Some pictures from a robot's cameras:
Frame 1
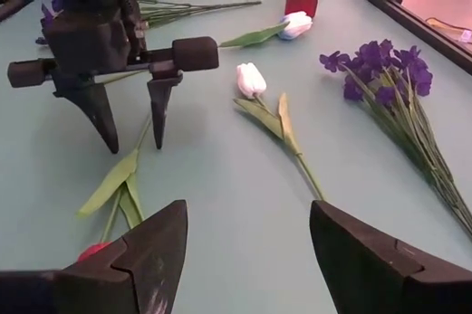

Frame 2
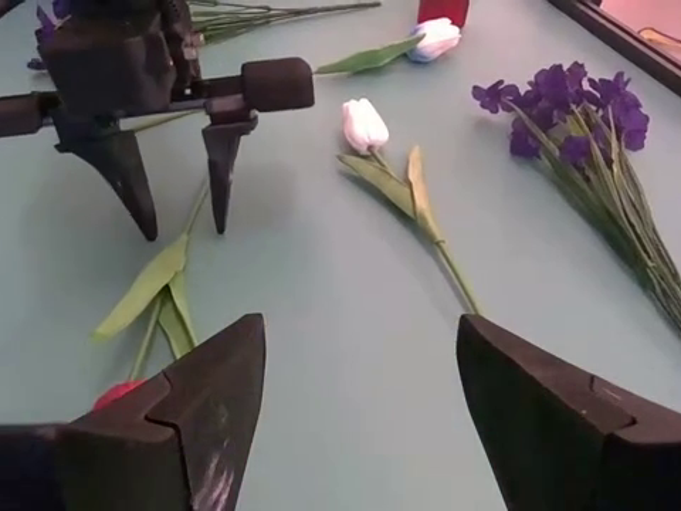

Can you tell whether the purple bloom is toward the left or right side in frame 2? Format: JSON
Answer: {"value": "right"}
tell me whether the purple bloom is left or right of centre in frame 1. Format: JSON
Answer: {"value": "right"}
